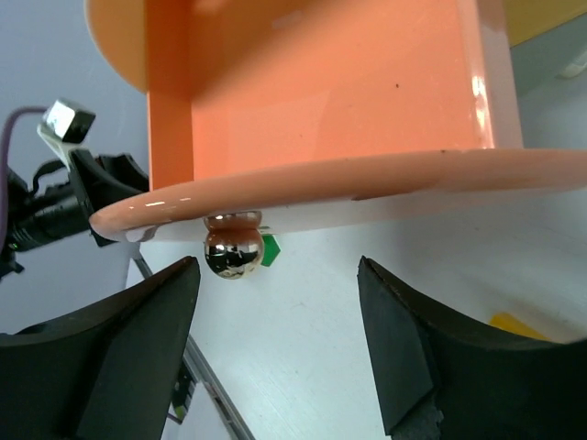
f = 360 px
* **farther of the spot at pixel (298,203) and the spot at pixel (152,359):** The spot at pixel (152,359)
* **camera range to the spot at pixel (185,120):** 22.8 cm
* **camera depth of the spot at pixel (293,102):** 18.0 cm
* **direct distance the spot at pixel (501,387)–the spot at pixel (553,115):** 24.6 cm
* **the spot at pixel (152,359) ↔ the spot at pixel (185,120) distance:** 16.6 cm
* **depth order the spot at pixel (553,115) vs the spot at pixel (169,322) - farther:** The spot at pixel (553,115)
* **depth of the spot at pixel (501,387):** 5.3 cm
